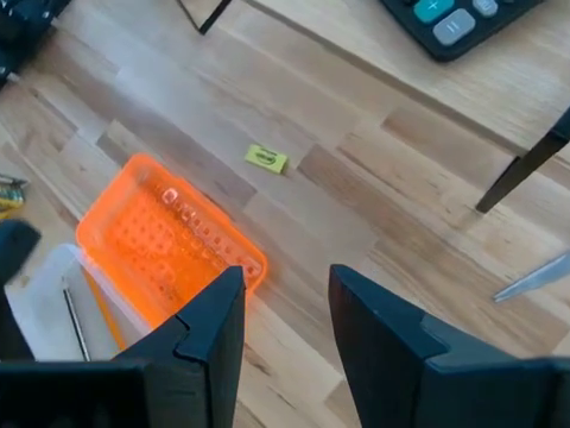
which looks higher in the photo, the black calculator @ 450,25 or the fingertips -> In the photo, the black calculator @ 450,25 appears higher than the fingertips.
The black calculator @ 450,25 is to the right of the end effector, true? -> yes
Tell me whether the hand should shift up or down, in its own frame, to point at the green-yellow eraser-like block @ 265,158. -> You'd move down.
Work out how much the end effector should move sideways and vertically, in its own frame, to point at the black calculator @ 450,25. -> Go 4.6in to the right and 3.3in up.
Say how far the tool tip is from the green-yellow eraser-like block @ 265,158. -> Something like 13.8in.
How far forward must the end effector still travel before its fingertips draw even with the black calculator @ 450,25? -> The black calculator @ 450,25: 7.2in.
